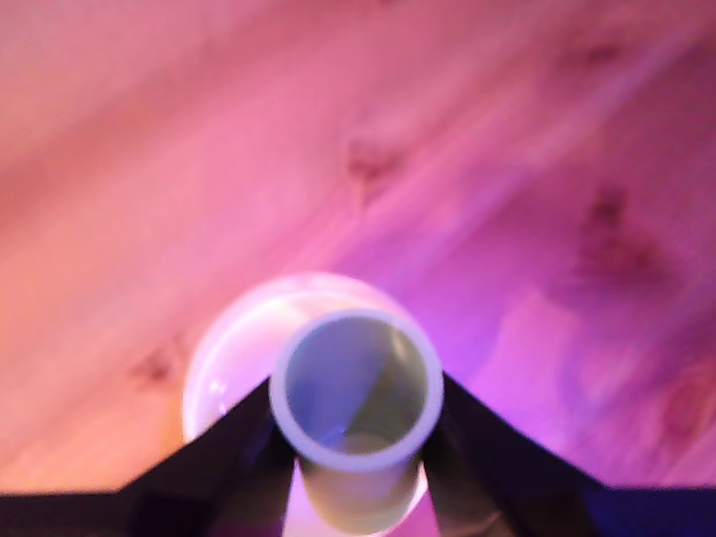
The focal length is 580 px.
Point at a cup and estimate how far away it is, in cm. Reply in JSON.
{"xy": [357, 383], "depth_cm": 12.3}
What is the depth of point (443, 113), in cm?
32.3
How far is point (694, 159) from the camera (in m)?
0.32
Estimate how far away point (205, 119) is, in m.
0.32
